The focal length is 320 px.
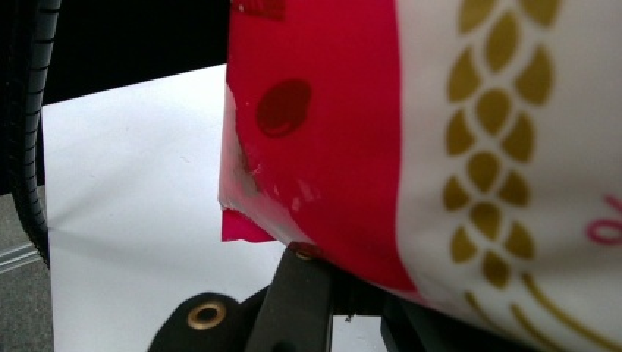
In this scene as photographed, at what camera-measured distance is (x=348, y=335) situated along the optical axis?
153mm

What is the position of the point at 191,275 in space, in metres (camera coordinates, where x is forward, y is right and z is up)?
(0.179, -0.067, -0.056)

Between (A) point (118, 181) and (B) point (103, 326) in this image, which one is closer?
(B) point (103, 326)

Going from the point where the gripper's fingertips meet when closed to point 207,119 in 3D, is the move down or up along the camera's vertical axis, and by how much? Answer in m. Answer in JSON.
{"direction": "up", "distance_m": 0.059}

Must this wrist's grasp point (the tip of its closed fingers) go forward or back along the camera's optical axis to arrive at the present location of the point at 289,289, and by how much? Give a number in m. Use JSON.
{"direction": "back", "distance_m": 0.047}

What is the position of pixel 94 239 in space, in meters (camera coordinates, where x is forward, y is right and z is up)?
(0.199, -0.136, -0.040)

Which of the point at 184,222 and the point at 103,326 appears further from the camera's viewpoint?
the point at 184,222

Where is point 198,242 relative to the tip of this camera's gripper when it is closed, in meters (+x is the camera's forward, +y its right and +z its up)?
(0.083, -0.077, -0.035)

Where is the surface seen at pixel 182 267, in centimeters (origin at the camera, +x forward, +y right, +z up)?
(18.3, -7.4, -5.3)

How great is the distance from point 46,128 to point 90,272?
191 millimetres

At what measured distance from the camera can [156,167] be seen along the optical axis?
0.249 meters

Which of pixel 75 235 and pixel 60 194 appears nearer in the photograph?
pixel 75 235

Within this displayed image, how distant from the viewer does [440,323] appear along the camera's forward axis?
0.059m

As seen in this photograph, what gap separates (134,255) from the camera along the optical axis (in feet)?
0.621

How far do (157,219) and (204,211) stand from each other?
0.031 metres

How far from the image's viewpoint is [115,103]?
1.077ft

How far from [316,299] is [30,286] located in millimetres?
1201

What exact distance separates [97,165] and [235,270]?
0.160m

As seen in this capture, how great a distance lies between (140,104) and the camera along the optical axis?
324mm

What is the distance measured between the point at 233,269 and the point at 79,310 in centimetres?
8.0

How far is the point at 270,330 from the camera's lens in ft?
0.179

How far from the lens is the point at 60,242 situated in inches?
7.77

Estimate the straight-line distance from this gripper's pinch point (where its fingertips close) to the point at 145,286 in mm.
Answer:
129

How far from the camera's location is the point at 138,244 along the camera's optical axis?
19.6 cm

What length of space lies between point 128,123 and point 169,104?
44 mm

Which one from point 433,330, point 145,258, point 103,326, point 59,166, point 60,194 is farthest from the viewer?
point 59,166

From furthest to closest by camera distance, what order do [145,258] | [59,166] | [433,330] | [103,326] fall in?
1. [59,166]
2. [145,258]
3. [103,326]
4. [433,330]
